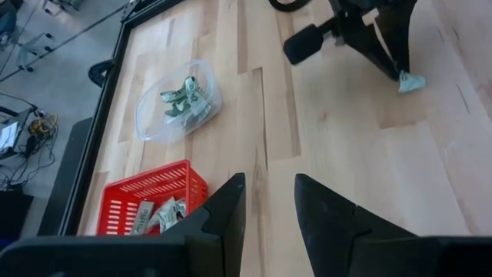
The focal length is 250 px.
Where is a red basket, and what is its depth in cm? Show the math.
Location: (173, 180)
Opposite edges: (99, 215), (203, 180)
Size in the image = √((203 - 99)² + (215 - 180)²) = 110 px
Physical size ≈ 15.1 cm
Distance = focal length · physical size / size in the image = 250 · 15.1 / 110 = 34.3 cm
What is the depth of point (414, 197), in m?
0.227
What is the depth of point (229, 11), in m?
0.470
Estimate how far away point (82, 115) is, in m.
2.232
